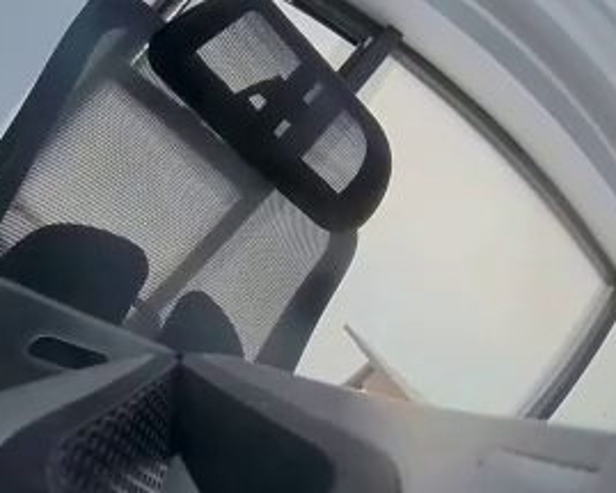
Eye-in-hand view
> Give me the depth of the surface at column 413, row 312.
Approximately 154.0 cm
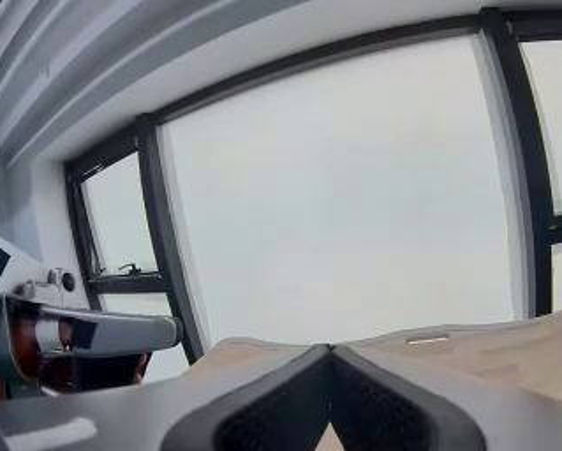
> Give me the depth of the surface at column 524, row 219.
Approximately 73.2 cm
